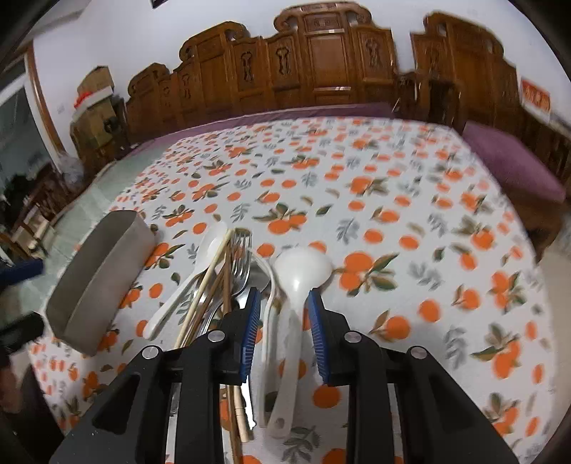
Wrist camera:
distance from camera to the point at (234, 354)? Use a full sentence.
The estimated depth of the point at (234, 354) from the camera is 7.1 cm.
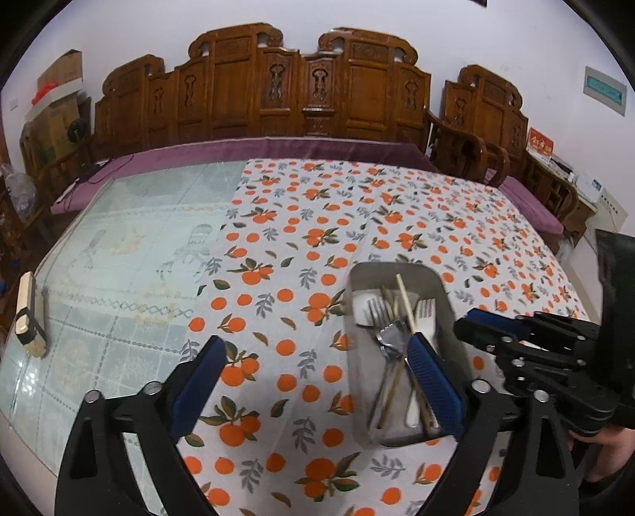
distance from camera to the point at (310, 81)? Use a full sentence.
The estimated depth of the point at (310, 81) from the camera is 95.6 cm.
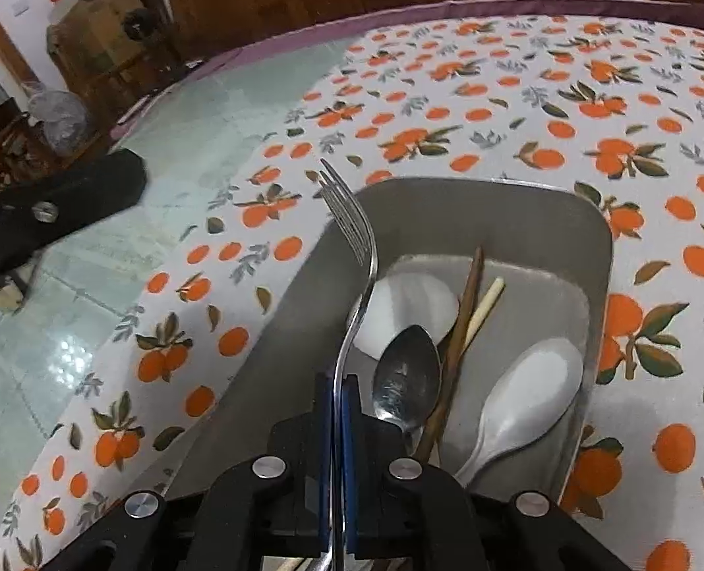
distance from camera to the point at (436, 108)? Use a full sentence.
The estimated depth of the point at (436, 108) from the camera is 32.5 cm.
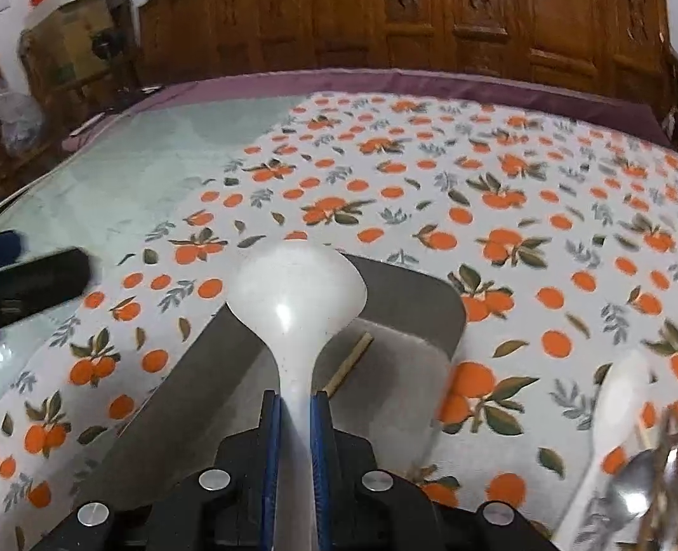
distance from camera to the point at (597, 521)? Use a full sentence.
The estimated depth of the point at (597, 521) from the camera is 13.8 cm.
